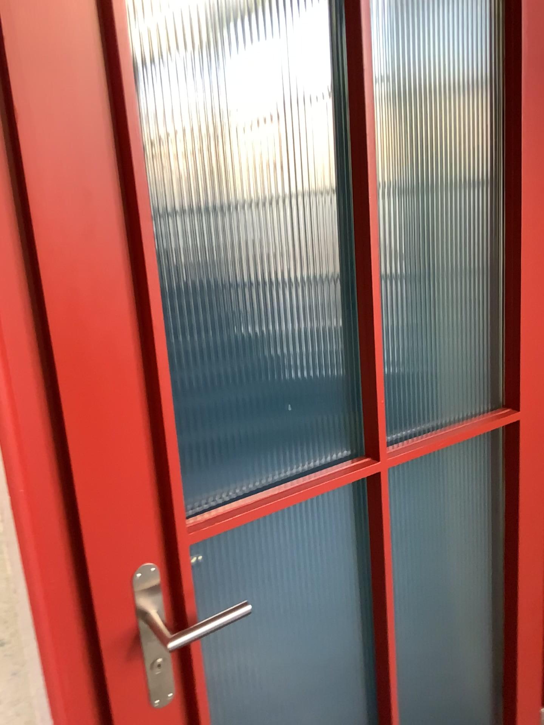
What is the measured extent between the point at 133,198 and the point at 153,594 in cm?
55

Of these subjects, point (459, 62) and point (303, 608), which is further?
point (459, 62)

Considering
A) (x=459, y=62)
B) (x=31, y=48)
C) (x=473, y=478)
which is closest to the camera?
(x=31, y=48)

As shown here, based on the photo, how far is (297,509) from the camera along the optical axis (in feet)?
3.33

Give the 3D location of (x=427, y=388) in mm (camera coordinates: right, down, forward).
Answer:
(402, 72, 1568)

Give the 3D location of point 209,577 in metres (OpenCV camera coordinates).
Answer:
(-0.10, 0.34, 0.93)

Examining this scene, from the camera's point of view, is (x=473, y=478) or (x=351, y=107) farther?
(x=473, y=478)

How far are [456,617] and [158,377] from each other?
4.48 ft

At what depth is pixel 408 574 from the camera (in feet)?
5.60

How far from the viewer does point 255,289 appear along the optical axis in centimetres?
354

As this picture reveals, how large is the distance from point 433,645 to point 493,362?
971 millimetres

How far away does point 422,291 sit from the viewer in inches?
62.5

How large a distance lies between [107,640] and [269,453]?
2196 millimetres

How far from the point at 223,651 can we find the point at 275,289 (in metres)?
2.70

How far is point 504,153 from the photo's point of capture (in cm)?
117

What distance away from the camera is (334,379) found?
10.4 feet

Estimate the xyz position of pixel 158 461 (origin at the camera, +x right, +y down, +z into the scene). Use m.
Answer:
(-0.16, 0.14, 0.83)

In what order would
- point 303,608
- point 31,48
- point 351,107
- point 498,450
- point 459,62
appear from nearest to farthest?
1. point 31,48
2. point 351,107
3. point 303,608
4. point 498,450
5. point 459,62

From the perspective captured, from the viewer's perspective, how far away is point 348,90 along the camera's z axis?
3.07 ft

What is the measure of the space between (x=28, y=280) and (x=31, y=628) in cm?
42

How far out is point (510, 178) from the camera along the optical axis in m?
1.18

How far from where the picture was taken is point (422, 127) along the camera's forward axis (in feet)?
4.93

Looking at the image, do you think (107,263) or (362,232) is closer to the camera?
(107,263)
